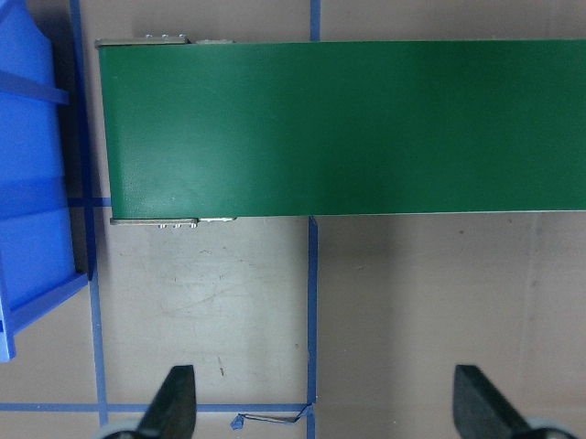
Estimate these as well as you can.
deeper of the surface at column 466, row 349 and the surface at column 46, row 234: the surface at column 466, row 349
deeper of the surface at column 244, row 330 and the surface at column 240, row 92: the surface at column 244, row 330
deeper of the surface at column 561, row 356 and the surface at column 440, row 198: the surface at column 561, row 356
the surface at column 386, row 397 camera range: 49.0 centimetres
direct distance the surface at column 466, row 349–the surface at column 244, row 330: 25.3 centimetres
